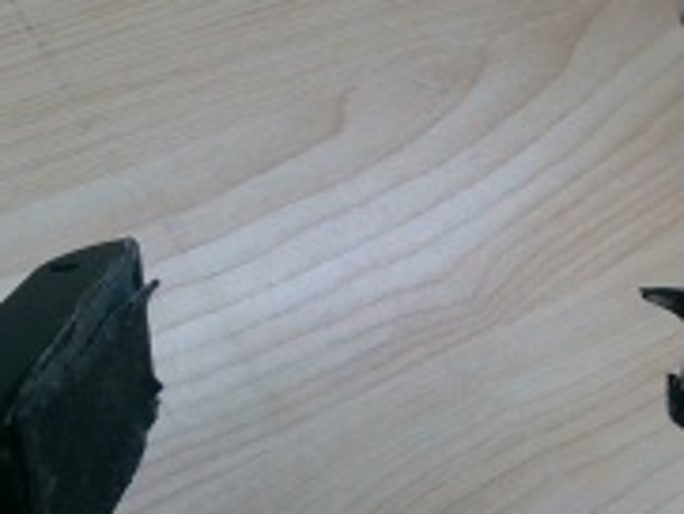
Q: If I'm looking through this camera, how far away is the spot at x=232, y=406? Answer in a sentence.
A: The camera depth at the spot at x=232, y=406 is 182 mm.
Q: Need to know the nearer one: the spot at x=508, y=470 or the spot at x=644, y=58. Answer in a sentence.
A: In this photo, of the spot at x=508, y=470 and the spot at x=644, y=58, the one closer to the camera is the spot at x=508, y=470.
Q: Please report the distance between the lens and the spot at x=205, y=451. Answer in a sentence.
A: The distance from the camera to the spot at x=205, y=451 comes out to 176 mm.
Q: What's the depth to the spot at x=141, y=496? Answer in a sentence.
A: The spot at x=141, y=496 is at a depth of 168 mm.
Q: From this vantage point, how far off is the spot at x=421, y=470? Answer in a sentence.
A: The spot at x=421, y=470 sits 178 mm from the camera.
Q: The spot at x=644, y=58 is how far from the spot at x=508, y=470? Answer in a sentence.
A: A string stretched from the spot at x=508, y=470 to the spot at x=644, y=58 would measure 153 mm.
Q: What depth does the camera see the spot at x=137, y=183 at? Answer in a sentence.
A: Along the camera's viewing axis, the spot at x=137, y=183 is 214 mm out.
